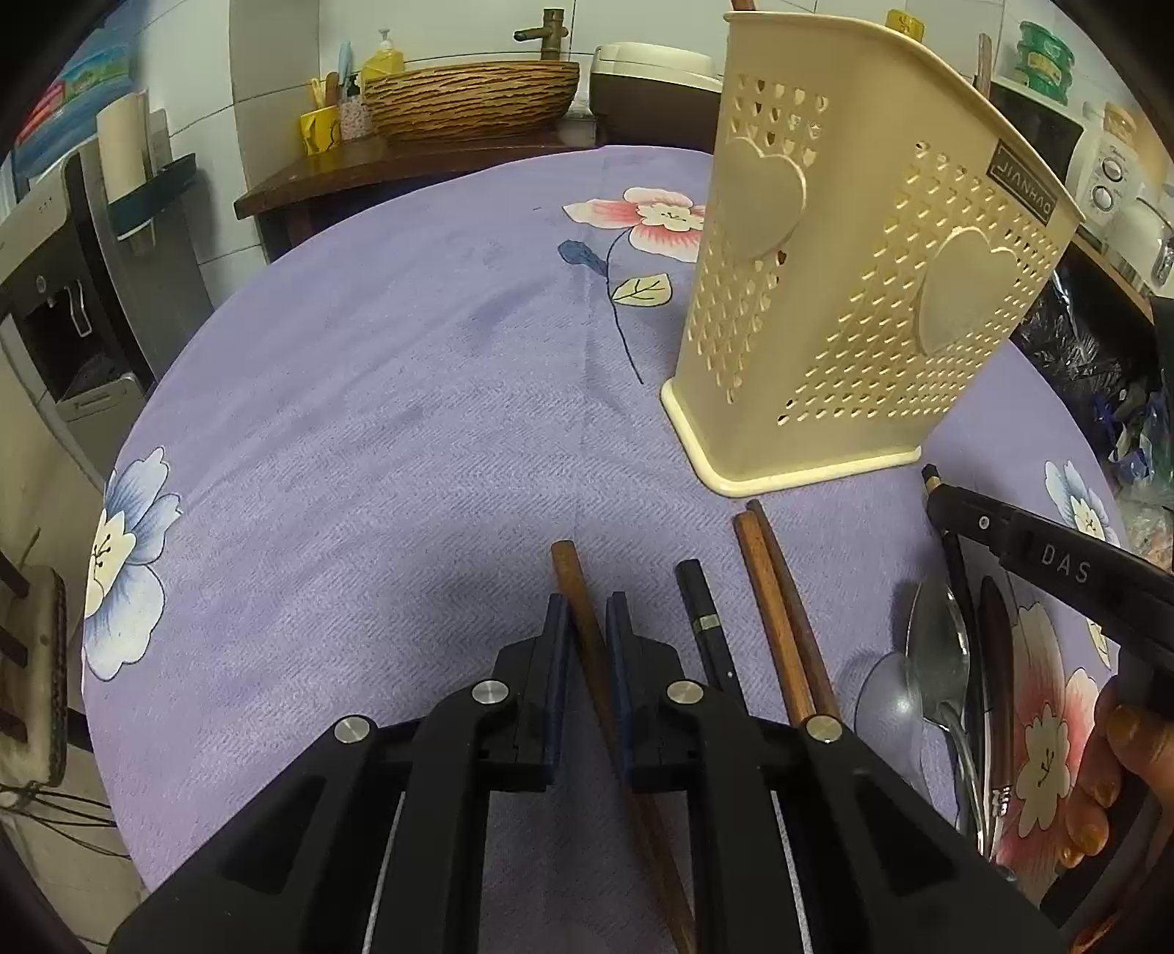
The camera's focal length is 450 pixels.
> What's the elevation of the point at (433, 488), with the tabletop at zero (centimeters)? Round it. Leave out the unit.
0
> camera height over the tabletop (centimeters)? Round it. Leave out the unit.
13
